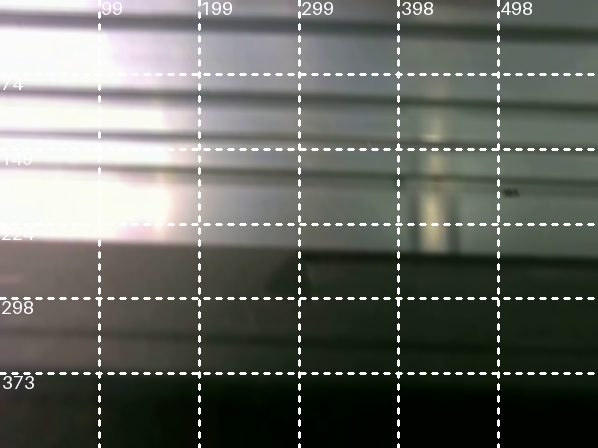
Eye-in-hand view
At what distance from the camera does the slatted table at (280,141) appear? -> 20.0 cm
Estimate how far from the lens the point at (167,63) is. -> 19.2 cm
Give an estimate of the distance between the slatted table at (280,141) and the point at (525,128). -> 13.2 cm
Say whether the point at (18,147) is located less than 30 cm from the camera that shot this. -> yes
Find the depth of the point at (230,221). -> 20.6 cm
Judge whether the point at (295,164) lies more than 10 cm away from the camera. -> yes
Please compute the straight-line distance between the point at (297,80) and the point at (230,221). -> 8.3 cm
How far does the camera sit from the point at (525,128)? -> 19.7 cm
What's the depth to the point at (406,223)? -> 20.5 cm
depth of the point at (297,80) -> 19.2 cm
